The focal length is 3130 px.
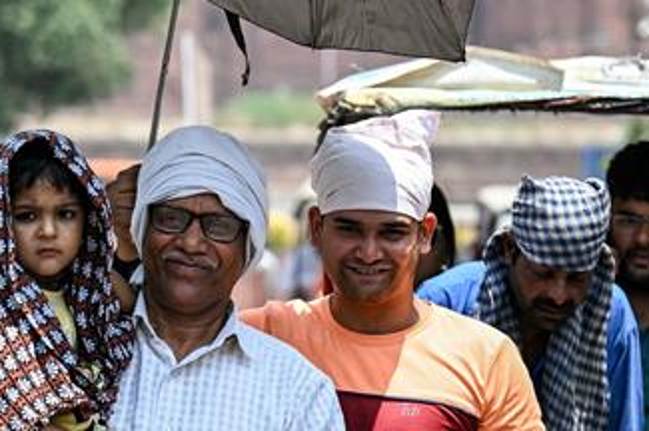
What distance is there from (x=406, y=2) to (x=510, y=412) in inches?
40.2

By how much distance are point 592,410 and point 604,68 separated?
1.44 m

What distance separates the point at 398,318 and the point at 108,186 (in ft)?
2.41

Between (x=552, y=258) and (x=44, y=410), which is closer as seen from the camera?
(x=44, y=410)

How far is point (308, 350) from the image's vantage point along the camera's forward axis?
570 cm

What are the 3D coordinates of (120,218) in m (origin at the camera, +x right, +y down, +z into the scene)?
(-0.40, 0.01, 6.11)

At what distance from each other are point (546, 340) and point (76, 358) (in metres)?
1.78

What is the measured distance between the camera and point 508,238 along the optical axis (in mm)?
6457

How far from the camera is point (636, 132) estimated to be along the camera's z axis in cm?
4564

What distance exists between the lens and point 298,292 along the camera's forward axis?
99.4ft

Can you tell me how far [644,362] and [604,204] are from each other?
3.87ft

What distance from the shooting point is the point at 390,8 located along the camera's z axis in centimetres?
639

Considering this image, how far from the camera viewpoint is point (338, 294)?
5.72 m

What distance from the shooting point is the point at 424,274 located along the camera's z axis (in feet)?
27.5

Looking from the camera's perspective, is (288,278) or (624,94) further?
(288,278)

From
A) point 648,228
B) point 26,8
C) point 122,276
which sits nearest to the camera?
point 122,276

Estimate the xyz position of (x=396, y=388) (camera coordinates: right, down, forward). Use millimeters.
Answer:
(129, 310, 5621)

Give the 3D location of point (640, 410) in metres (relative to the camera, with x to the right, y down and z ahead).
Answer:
(0.68, 0.42, 6.75)

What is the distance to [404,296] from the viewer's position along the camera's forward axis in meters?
5.70

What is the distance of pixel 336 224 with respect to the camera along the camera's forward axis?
18.7ft

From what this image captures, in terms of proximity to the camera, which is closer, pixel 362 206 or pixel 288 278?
pixel 362 206

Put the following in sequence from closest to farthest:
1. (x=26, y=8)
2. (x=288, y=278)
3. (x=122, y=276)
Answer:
(x=122, y=276) < (x=288, y=278) < (x=26, y=8)

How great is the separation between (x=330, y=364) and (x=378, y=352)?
0.09 m
